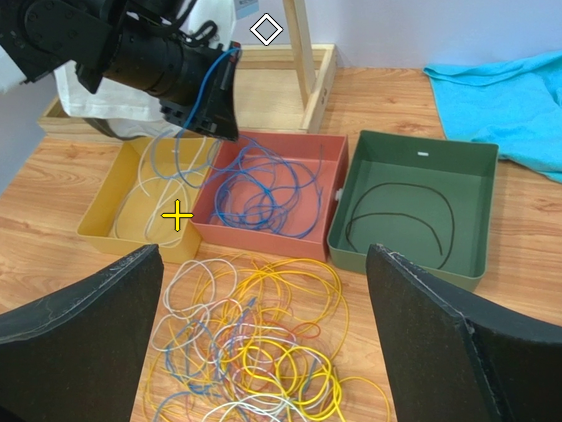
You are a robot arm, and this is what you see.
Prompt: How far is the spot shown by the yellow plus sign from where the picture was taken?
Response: Approx. 65 centimetres.

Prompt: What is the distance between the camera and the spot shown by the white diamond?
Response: Approx. 76 centimetres.

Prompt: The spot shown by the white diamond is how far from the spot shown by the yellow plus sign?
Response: Approx. 39 centimetres.

